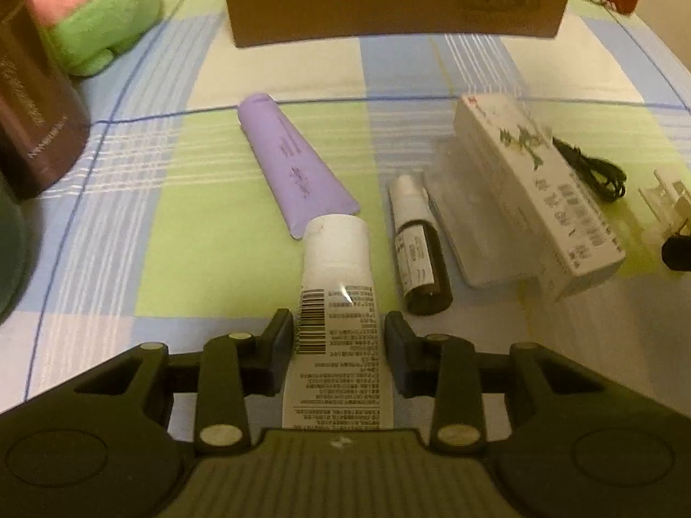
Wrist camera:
Please work out how wide the dark small bottle seen at x=422, y=269 is. Answer in millimeters. -> 24
How much is the distance from the white tube seen at x=337, y=382 to the dark small bottle seen at x=422, y=269? Answer in millimeters. -> 88
Give me the direct distance from the white carton seen at x=540, y=193 to the purple tube seen at x=307, y=191. Answer in millimeters. -> 134
